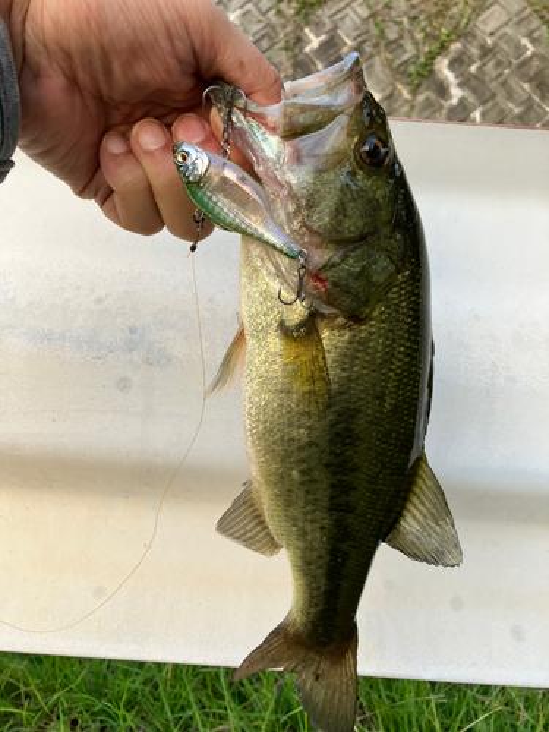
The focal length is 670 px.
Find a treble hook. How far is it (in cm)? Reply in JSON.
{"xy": [299, 290], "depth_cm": 25.8}
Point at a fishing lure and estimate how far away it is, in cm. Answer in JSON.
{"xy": [230, 198], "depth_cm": 24.1}
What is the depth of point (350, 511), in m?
0.29
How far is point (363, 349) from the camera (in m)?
0.27
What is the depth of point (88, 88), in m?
0.30
